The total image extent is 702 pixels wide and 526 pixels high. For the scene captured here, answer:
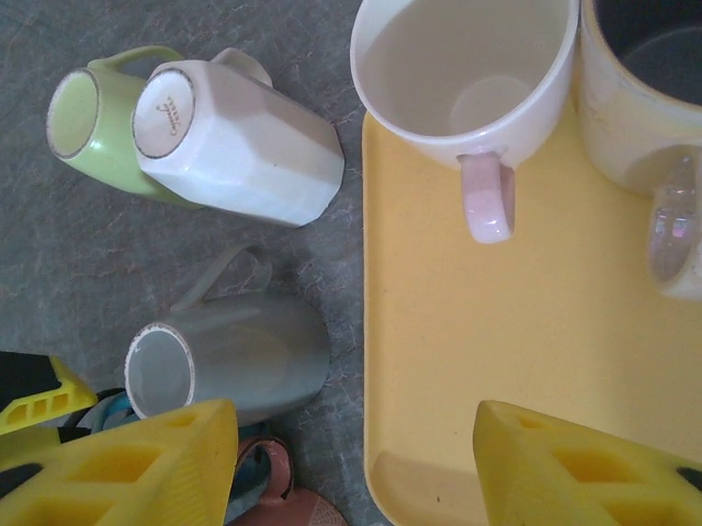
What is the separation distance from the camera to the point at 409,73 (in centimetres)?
20.0

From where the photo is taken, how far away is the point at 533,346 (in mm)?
227

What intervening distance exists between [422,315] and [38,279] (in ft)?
1.40

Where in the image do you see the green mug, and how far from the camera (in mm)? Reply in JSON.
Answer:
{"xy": [93, 121], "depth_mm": 251}

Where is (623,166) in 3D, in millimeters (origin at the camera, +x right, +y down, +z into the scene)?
(110, -38, 174)

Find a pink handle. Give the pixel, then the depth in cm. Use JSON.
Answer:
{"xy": [487, 199], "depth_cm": 15.6}

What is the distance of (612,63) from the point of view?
0.376 ft

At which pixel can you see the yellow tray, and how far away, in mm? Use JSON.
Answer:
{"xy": [527, 329], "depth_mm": 229}

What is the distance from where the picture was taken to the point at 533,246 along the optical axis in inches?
9.06

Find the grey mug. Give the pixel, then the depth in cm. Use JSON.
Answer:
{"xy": [236, 356], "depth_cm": 22.4}

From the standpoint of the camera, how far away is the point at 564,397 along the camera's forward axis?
0.22m

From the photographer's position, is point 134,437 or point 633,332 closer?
point 134,437

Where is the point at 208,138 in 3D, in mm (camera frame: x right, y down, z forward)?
(-70, -57, 203)

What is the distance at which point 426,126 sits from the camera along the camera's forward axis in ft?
0.74

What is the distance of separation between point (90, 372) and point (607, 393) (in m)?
0.42

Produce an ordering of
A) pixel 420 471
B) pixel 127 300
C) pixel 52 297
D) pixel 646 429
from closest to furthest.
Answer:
1. pixel 646 429
2. pixel 420 471
3. pixel 127 300
4. pixel 52 297

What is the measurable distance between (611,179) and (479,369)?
4.68 inches

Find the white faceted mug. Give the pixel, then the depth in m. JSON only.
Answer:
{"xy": [236, 137], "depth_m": 0.210}

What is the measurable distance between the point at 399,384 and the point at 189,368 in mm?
121

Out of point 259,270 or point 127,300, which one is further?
point 127,300

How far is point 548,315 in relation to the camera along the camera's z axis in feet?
0.74

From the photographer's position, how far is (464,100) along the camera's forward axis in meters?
0.24
